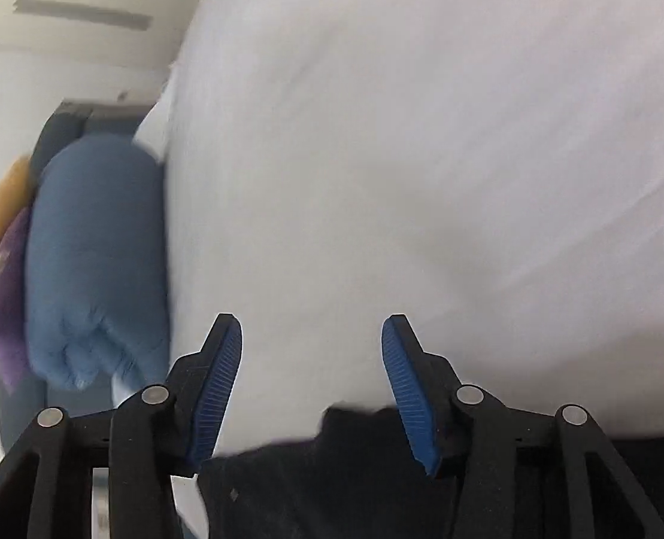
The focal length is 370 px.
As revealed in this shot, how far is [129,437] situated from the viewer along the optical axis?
59 mm

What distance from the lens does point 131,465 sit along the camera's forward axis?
0.05m

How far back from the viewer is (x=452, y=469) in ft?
0.22

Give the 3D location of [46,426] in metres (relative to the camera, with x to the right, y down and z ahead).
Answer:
(-0.060, 0.036, 0.057)

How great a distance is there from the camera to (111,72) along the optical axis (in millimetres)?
2285

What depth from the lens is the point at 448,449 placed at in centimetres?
6.8

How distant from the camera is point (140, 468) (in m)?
0.05

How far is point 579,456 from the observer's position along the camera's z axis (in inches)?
2.15

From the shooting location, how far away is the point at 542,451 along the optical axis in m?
0.07

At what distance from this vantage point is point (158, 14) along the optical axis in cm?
202.6

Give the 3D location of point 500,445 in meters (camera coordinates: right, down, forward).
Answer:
(0.033, 0.035, 0.061)
